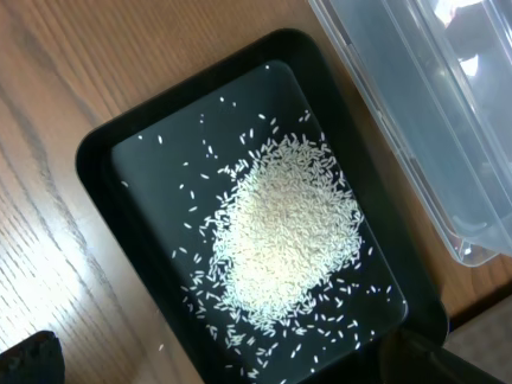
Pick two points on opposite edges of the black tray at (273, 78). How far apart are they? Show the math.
True span ≈ 19.7 cm
Opposite edges: (156, 302), (379, 180)
Apparent span = sqrt((379 - 156)^2 + (302 - 180)^2) = 254 px
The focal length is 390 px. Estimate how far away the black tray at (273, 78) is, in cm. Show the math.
Depth = focal length * true span / apparent span = 390 * 19.7 / 254 = 30.2 cm
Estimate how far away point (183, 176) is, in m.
0.302
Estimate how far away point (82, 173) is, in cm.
26.9
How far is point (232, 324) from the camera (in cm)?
31.9
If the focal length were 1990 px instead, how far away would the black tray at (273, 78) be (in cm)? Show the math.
Depth = focal length * true span / apparent span = 1990 * 19.7 / 254 = 154.3 cm
